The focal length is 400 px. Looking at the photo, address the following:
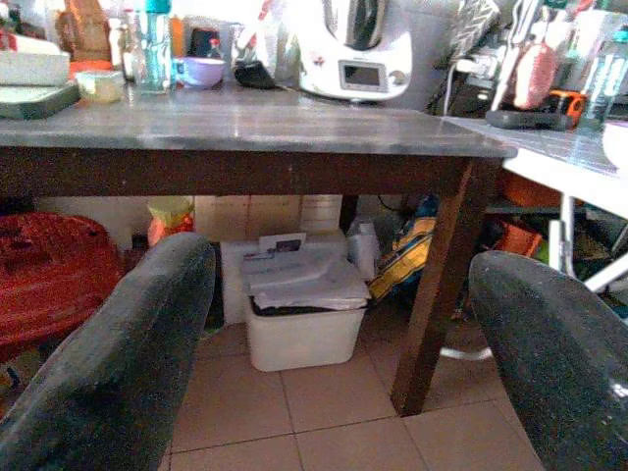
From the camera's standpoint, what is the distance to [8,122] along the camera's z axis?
0.483 metres

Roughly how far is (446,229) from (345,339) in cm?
45.3

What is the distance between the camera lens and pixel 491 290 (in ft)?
0.300

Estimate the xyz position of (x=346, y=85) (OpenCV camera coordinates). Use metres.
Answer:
(0.065, -0.336, 0.895)

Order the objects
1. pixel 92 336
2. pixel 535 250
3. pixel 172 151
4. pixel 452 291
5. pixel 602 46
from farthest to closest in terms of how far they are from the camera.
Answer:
pixel 535 250 → pixel 602 46 → pixel 452 291 → pixel 172 151 → pixel 92 336

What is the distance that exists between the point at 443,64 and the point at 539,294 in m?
1.182

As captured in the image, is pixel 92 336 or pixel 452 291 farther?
pixel 452 291

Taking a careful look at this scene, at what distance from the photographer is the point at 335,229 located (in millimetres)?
1194

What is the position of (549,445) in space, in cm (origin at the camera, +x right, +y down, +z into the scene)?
(4.1, 3.8, 7.0)

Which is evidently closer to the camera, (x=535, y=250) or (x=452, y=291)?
(x=452, y=291)

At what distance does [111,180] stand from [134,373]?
51.6 centimetres

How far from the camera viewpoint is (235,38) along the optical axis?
1013mm

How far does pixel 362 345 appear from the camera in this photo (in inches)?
46.61

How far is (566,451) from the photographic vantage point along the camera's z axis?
0.216ft

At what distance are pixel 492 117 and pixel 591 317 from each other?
35.51 inches

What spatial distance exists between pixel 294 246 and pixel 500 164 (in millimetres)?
587

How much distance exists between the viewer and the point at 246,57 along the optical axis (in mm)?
1025

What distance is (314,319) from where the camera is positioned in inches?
38.75

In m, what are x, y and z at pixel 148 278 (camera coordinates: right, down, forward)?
(-0.032, 0.008, 0.075)

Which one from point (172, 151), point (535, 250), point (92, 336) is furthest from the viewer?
point (535, 250)

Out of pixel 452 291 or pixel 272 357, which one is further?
pixel 272 357

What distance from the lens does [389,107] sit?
92.8cm

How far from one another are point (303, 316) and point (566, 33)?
0.974 metres
